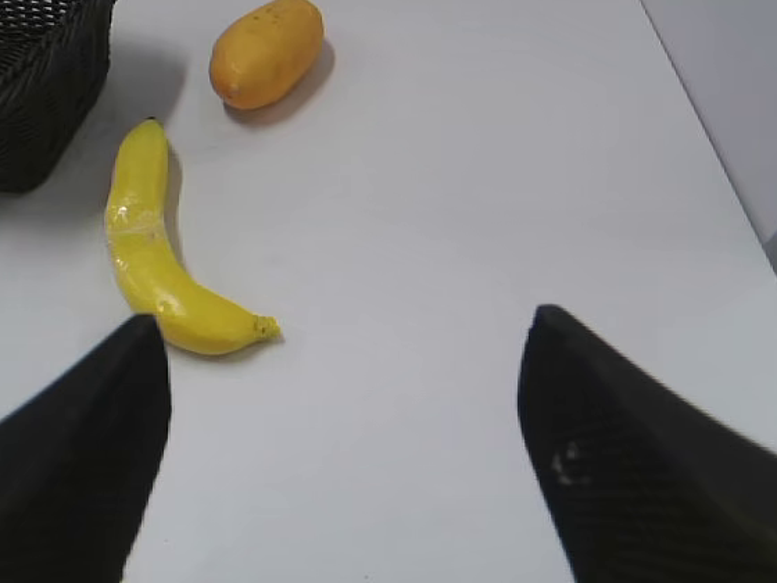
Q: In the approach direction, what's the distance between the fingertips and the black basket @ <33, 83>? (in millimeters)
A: 245
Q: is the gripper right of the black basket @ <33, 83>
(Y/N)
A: Y.
